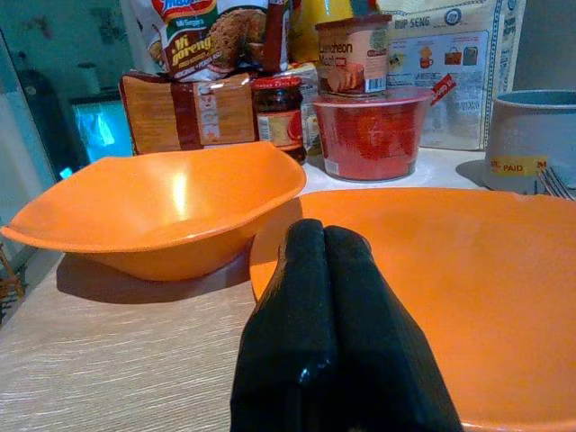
> Need to know the nearer one: the spot at (98, 301) or the spot at (281, 101).
The spot at (98, 301).
> What's the range from the camera to the spot at (453, 166)? No need to be exact.
41 cm.
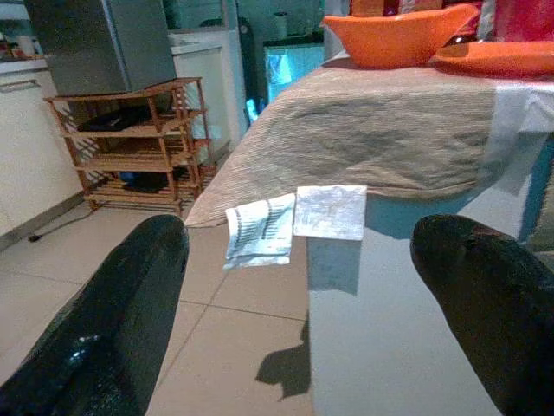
> Need to know the nearer one: the spot at (354, 241) or the spot at (542, 210).
The spot at (542, 210).
> What's the range from the camera to the spot at (375, 83)? No need to be exact.
34 cm.
